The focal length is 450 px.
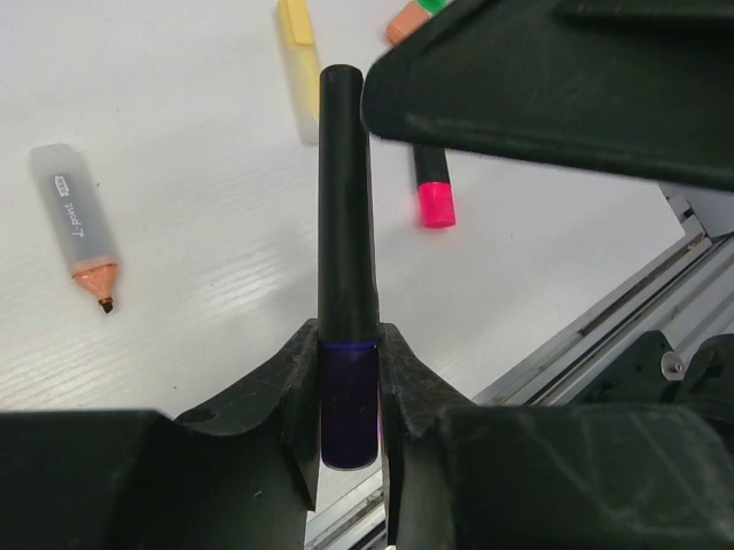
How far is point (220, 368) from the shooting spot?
27.1 centimetres

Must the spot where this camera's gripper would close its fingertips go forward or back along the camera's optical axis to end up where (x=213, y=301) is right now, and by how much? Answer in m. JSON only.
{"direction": "forward", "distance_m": 0.129}

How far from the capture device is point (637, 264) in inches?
16.92

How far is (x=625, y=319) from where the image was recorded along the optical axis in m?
0.41

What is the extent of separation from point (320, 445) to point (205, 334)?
171mm

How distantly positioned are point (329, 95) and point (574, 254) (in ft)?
1.13

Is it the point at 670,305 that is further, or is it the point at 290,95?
the point at 670,305

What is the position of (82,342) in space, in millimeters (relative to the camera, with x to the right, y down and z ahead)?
(-161, 34, 248)

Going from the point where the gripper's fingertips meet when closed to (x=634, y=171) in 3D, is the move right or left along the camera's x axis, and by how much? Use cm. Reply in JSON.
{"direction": "right", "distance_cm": 4.0}

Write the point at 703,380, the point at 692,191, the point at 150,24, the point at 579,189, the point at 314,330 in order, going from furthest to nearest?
the point at 692,191, the point at 579,189, the point at 150,24, the point at 703,380, the point at 314,330

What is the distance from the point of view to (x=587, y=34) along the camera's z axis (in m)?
0.06

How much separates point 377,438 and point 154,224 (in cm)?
22.0

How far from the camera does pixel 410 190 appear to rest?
0.35m

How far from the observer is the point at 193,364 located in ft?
0.87

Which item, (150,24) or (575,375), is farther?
(575,375)

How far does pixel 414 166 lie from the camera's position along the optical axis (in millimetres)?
358

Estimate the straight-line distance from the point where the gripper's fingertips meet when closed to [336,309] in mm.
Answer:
34

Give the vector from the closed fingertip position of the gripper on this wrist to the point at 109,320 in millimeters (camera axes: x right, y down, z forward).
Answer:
(-144, 6, 106)

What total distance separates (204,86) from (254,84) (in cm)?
3.5

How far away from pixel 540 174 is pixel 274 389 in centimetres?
38.3

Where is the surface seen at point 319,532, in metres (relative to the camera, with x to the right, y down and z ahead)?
(-0.031, 0.152, 0.270)

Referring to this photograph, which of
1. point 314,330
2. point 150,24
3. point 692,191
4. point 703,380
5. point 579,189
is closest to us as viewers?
point 314,330

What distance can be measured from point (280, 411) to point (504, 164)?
1.190 feet

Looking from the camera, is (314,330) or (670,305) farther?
(670,305)

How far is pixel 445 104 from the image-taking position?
0.07 meters

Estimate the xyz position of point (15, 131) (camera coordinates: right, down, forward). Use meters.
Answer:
(-0.208, -0.088, 0.260)

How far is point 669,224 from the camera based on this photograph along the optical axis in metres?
0.46
